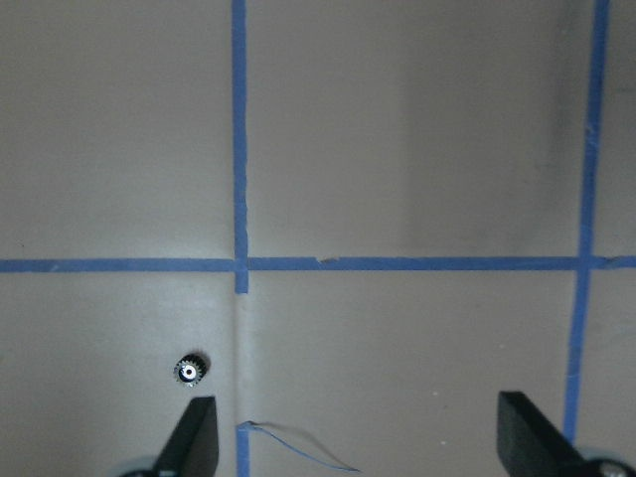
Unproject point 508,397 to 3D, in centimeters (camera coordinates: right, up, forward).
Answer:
(5.6, -4.7, 13.8)

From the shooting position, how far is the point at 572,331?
0.337 metres

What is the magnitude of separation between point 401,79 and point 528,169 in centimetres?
10.9

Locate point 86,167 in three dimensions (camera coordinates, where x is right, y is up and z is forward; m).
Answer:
(-0.169, 0.052, 0.335)

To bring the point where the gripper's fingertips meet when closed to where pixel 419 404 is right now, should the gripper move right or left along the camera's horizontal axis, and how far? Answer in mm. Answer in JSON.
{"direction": "right", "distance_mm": 63}

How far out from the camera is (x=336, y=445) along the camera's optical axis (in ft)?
1.164

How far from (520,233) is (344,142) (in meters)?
0.141

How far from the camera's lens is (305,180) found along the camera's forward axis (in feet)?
1.083

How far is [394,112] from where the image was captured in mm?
322

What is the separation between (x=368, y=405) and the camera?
0.350 meters

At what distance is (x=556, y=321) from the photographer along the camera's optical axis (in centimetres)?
33.6

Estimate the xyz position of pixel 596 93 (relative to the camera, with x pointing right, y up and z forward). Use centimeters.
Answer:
(19.0, 9.9, 31.5)

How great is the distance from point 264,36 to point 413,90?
10.9 cm

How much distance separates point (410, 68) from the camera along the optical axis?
0.318 metres

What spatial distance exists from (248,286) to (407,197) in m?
0.133

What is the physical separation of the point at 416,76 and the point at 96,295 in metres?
0.282

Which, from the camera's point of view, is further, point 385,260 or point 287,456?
point 287,456

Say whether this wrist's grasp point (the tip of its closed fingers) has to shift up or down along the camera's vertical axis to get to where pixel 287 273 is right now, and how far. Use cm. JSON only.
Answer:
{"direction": "up", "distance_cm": 3.2}

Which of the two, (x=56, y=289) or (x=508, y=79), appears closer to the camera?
(x=508, y=79)

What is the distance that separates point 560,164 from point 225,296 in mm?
258

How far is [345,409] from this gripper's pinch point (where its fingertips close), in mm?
204

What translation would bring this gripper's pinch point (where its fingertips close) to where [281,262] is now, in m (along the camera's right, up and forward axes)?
(-0.040, 0.040, 0.178)

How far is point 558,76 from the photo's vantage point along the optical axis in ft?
1.033

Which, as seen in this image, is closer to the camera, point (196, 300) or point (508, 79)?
point (508, 79)

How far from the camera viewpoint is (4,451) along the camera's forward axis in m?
0.366
